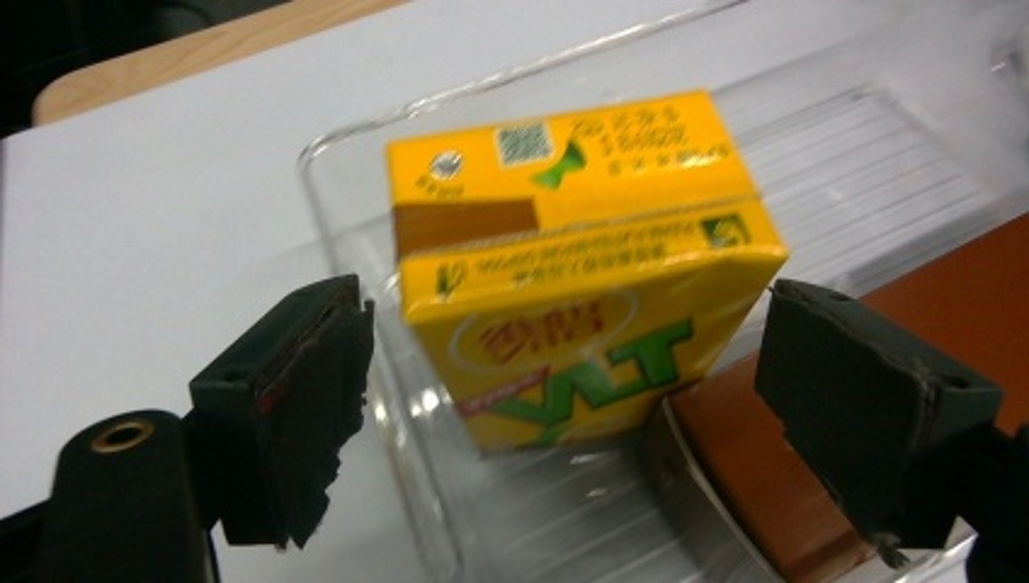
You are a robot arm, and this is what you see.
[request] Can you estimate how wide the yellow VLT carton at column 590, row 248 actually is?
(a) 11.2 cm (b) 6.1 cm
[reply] b
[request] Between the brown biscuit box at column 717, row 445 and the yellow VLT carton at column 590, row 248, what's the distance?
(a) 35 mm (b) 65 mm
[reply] b
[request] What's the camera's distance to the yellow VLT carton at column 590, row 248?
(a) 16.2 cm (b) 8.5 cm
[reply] b
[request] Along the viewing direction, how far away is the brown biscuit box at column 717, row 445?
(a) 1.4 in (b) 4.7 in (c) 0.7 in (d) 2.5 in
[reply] b
